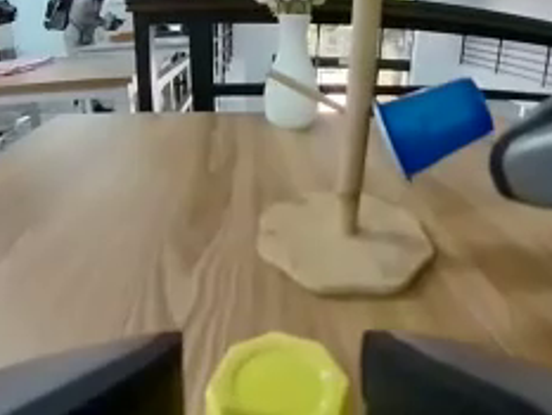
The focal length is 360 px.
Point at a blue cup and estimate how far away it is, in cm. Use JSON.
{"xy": [434, 122], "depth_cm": 24.5}
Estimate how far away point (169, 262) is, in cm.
28.9
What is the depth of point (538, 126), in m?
0.10
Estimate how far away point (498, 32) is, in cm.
88.6
